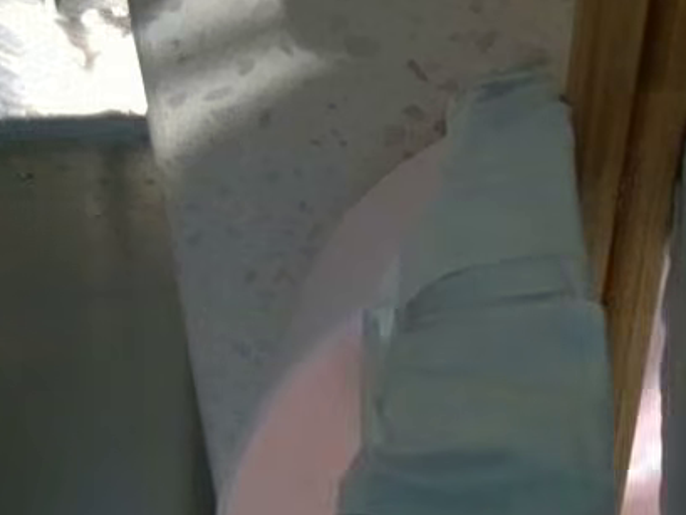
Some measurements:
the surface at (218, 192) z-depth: 0.18 meters
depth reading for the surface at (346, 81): 0.17 meters
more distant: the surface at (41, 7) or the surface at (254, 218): the surface at (41, 7)
